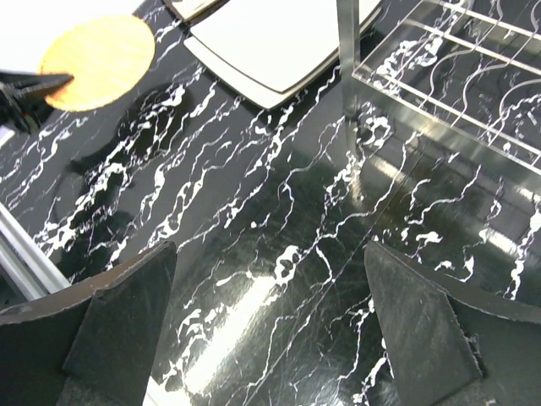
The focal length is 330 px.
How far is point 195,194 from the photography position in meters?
0.426

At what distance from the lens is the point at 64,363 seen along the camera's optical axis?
0.070m

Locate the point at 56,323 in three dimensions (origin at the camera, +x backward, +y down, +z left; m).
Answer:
(-0.068, 0.024, 0.045)

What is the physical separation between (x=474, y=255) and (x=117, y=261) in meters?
0.404

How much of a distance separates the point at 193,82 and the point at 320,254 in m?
0.336

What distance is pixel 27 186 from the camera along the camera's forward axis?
0.511m

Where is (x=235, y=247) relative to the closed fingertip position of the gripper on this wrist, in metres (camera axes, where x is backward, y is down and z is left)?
(-0.234, 0.028, 0.043)

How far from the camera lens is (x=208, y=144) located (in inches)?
17.88

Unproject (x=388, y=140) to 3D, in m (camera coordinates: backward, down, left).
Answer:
(-0.388, -0.077, -0.135)

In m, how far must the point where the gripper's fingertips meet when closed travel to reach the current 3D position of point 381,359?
0.221

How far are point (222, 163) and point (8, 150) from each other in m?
0.405

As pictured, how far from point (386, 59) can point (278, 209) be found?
250 mm

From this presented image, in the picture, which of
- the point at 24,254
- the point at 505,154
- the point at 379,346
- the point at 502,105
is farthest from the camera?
the point at 24,254

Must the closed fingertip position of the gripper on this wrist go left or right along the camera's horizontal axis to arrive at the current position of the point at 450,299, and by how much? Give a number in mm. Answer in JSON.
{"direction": "right", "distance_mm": 45}

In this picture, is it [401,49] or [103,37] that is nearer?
[401,49]

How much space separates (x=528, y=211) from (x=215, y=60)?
0.432m

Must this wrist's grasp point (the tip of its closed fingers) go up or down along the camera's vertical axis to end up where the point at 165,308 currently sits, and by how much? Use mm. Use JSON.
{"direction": "down", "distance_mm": 22}

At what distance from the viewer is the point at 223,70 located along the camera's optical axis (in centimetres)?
47.4

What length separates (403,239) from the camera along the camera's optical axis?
13.40 inches

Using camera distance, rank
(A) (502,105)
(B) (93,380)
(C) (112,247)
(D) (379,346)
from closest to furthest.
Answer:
(B) (93,380) < (D) (379,346) < (A) (502,105) < (C) (112,247)

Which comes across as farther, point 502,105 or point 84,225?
point 84,225

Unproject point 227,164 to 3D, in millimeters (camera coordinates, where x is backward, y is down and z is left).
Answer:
(-432, -55, 60)

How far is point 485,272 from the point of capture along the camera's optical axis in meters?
0.310

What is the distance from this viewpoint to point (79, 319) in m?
0.076

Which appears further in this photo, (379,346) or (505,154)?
(379,346)

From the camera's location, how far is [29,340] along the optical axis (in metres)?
0.060

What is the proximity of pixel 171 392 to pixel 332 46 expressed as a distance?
0.447 metres
